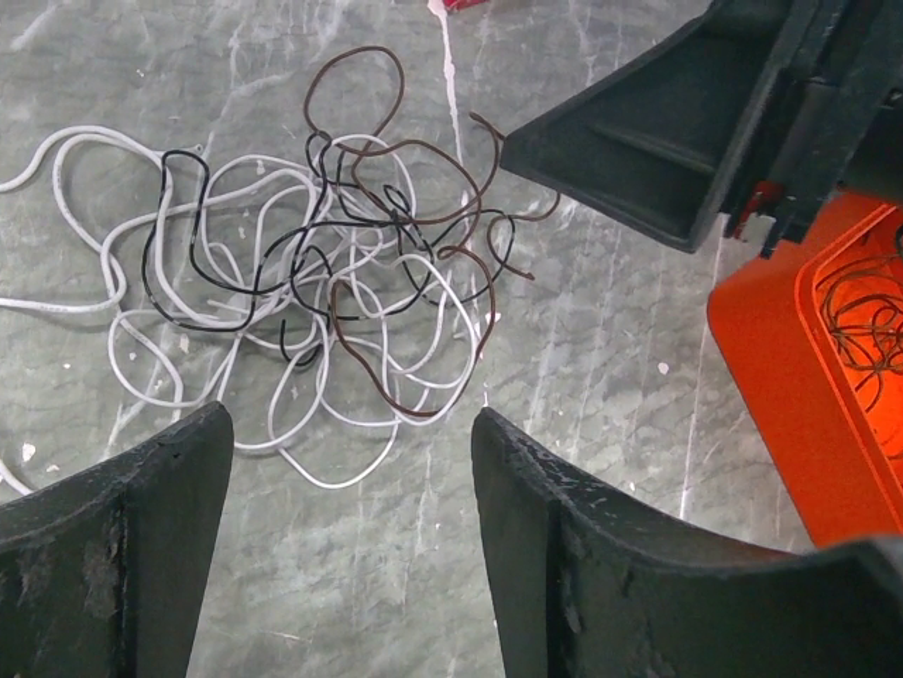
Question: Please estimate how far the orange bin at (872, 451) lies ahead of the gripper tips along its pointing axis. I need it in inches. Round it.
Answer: 3 inches

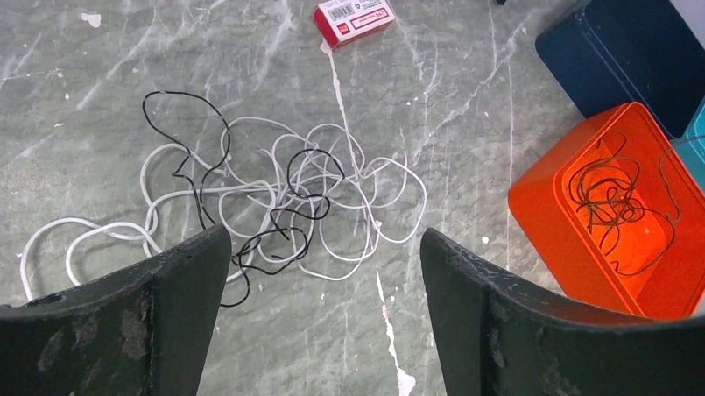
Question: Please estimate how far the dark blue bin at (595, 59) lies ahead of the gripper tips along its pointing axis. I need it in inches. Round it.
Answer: 11 inches

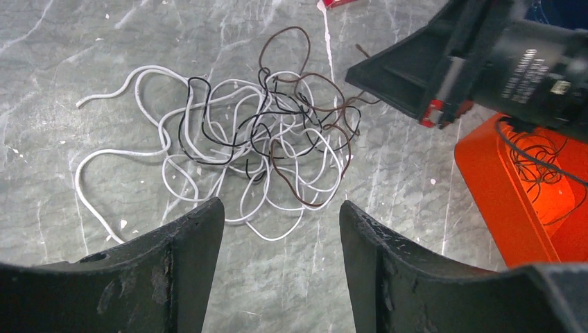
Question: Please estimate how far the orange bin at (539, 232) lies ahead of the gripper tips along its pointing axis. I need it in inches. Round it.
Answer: 3 inches

